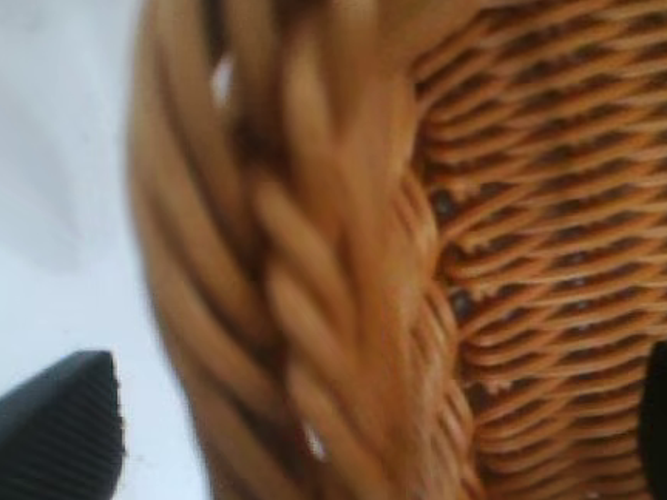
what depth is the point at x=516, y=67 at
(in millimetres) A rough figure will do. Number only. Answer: 138
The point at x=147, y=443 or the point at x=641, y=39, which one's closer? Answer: point at x=641, y=39
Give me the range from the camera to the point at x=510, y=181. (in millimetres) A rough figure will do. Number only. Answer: 146
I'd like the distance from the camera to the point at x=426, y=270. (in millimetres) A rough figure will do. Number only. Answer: 144
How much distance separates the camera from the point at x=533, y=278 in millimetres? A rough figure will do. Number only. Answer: 152
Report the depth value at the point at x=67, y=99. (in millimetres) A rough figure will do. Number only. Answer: 137
